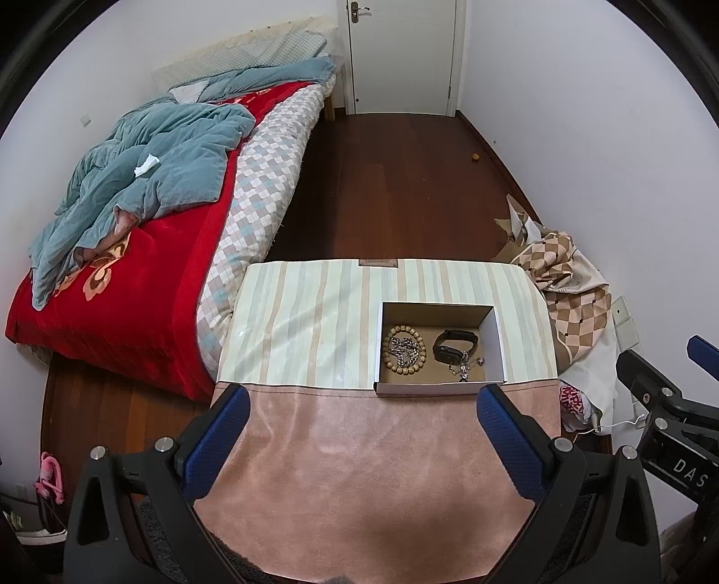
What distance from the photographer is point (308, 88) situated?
3.579 ft

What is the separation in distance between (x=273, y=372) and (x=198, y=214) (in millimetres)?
428

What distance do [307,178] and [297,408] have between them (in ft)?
4.39

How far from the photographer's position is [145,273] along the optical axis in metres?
0.45

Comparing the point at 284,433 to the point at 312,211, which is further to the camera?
the point at 312,211

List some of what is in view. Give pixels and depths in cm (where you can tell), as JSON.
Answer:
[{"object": "checkered cloth bag", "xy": [571, 288], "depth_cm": 68.5}, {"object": "wooden bead bracelet", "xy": [389, 360]}, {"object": "open cardboard box", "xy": [493, 337], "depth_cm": 36.7}, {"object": "closed white door", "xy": [405, 54]}, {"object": "silver necklace", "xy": [465, 365]}, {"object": "cloth-covered table", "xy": [315, 324], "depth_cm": 44.7}]

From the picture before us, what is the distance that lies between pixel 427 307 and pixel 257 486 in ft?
1.20

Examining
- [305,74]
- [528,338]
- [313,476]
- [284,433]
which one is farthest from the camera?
[305,74]

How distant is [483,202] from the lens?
125.0 centimetres

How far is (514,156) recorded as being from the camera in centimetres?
118.2

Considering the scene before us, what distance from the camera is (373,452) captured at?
1.131 ft

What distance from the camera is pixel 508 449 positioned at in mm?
79

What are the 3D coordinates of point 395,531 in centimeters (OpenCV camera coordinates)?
(4.5, 31.0, 28.2)

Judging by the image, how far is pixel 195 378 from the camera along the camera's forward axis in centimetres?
47.5

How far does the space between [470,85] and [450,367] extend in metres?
2.11

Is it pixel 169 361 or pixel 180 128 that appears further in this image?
pixel 180 128

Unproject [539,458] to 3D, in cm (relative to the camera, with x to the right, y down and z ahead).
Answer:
(5.3, 4.6, 6.1)

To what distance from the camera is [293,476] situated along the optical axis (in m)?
0.33
